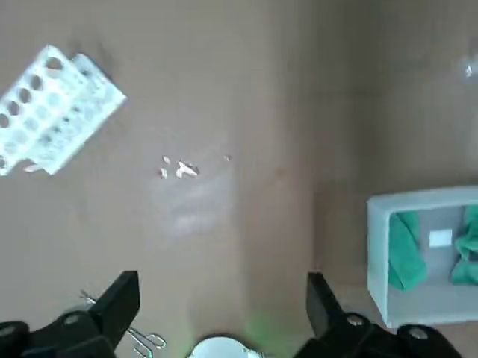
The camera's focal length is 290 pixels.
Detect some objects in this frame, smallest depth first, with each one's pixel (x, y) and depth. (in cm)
1. white plastic test tube rack: [48, 115]; 44.2 cm
2. small white fragment: [187, 168]; 56.7 cm
3. small white fragment: [163, 172]; 56.9 cm
4. green cloth: [407, 268]; 57.2 cm
5. gray plastic bin: [436, 300]; 60.2 cm
6. metal whisk: [141, 347]; 69.7 cm

